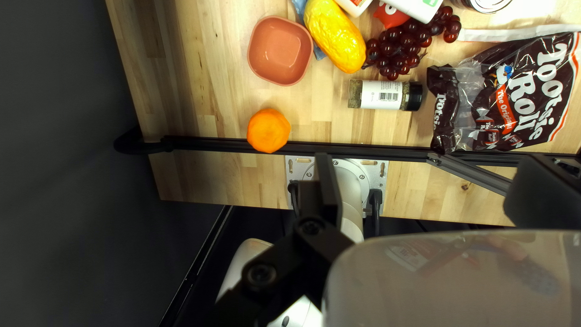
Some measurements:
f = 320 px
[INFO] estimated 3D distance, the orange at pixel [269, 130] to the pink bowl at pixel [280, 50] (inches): 4.9
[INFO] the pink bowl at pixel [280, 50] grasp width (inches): 3.7
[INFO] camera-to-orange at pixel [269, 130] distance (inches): 20.5
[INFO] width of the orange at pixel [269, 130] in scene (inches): 2.7
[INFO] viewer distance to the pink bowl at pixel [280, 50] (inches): 19.5
